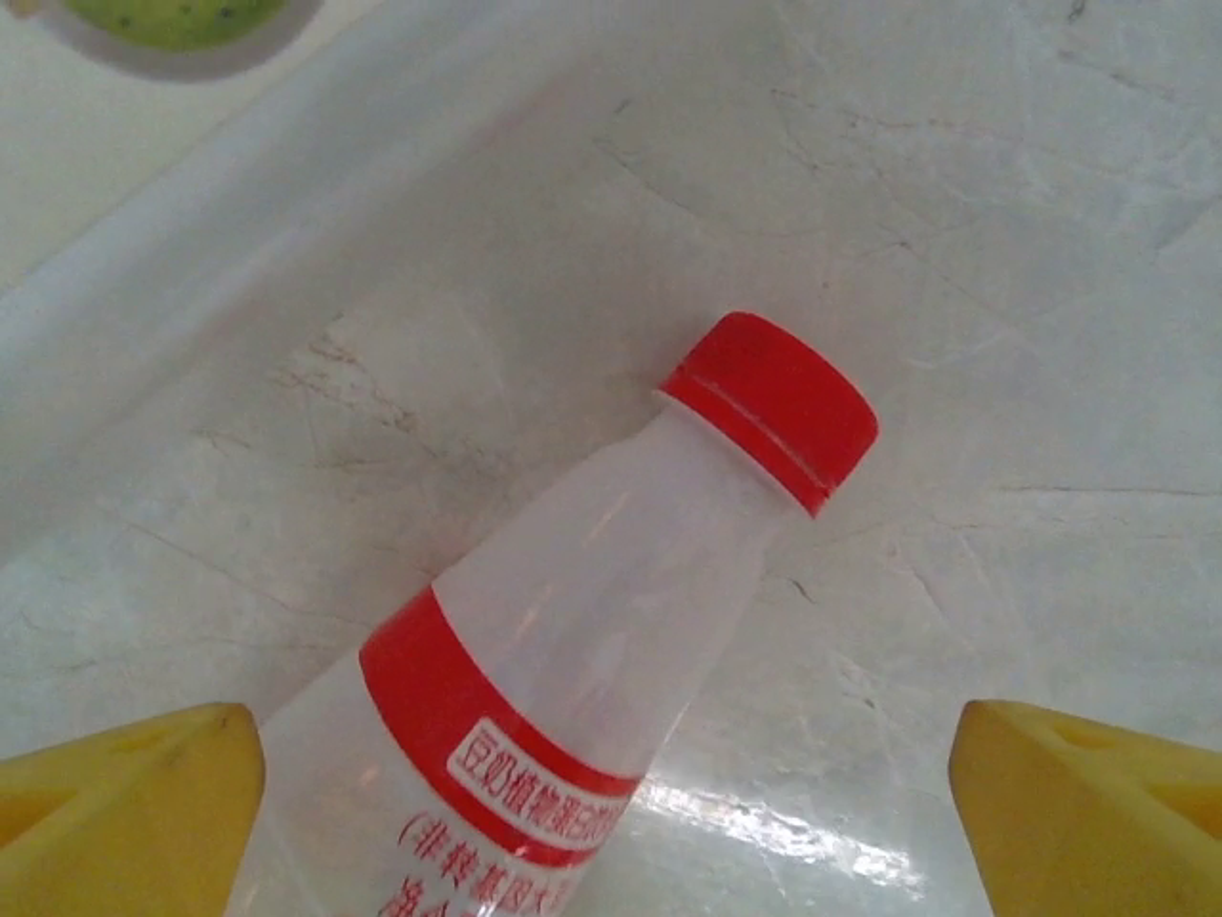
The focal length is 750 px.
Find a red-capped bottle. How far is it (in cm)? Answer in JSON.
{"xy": [573, 648], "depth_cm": 10.0}
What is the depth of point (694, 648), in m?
0.108
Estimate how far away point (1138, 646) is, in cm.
14.2
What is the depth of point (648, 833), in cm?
14.8
